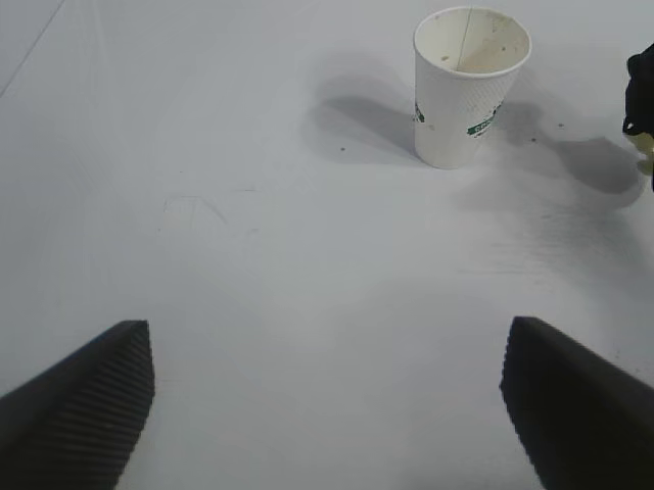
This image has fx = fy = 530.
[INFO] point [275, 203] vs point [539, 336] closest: point [539, 336]
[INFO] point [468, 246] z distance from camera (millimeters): 446
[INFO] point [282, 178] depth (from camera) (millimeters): 489
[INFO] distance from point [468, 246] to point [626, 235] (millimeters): 137
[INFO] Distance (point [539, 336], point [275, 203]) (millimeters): 378
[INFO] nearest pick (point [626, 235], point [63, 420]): point [63, 420]
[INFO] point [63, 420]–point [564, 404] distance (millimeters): 88
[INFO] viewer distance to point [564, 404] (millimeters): 99
